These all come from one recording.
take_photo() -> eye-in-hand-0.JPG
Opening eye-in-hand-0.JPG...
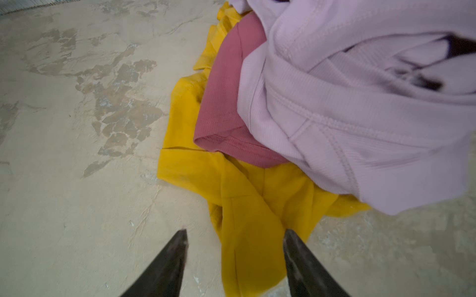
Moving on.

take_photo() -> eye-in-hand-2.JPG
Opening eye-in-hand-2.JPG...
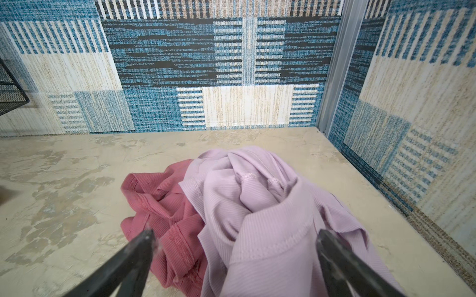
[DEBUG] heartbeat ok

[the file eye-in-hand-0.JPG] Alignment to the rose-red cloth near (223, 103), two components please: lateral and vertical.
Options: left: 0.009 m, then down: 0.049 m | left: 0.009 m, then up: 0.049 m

left: 0.009 m, then up: 0.049 m

